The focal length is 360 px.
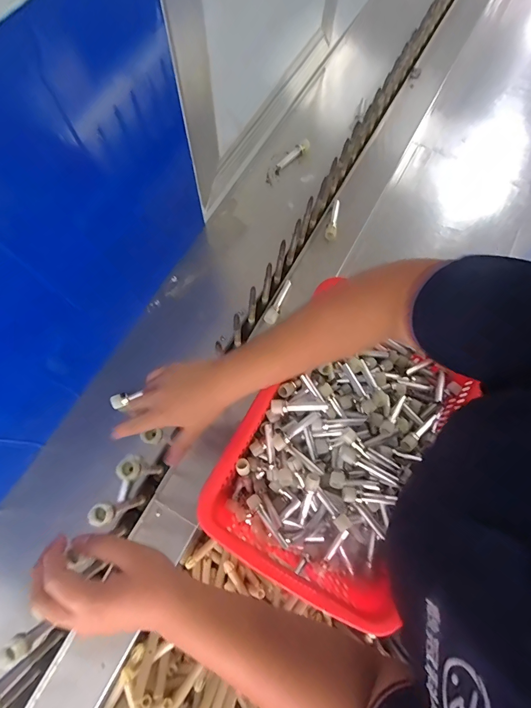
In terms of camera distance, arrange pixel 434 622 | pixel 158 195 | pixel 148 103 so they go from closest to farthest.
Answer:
pixel 434 622
pixel 148 103
pixel 158 195

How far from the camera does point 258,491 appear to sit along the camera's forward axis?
2.100ft

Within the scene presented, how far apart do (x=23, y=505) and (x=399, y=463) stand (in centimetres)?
66.0

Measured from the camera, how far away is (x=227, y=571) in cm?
62.1

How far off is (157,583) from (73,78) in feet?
2.521

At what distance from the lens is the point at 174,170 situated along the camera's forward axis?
76.2cm

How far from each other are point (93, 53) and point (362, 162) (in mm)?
564

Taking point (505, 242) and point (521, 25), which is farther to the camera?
point (521, 25)

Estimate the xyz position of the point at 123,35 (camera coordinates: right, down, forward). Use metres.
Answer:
(-0.237, -0.531, 0.602)

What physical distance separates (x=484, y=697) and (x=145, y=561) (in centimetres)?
26.3

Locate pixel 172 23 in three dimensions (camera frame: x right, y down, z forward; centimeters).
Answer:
(-11.0, -39.1, 42.7)

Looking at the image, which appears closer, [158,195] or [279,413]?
[279,413]

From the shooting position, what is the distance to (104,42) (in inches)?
23.65

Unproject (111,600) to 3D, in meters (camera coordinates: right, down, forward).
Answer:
(-0.126, 0.201, 0.294)

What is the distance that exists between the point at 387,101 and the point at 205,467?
2.901ft

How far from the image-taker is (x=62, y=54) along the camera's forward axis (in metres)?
0.588

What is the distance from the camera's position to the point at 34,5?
53.9 centimetres

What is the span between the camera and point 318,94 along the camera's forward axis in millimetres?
917

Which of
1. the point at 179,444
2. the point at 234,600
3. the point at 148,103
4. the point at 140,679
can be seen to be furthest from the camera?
the point at 148,103

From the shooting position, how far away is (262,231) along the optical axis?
752 millimetres

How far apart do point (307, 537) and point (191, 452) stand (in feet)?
0.884

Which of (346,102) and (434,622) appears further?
(346,102)

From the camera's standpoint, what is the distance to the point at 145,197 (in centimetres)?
77.4
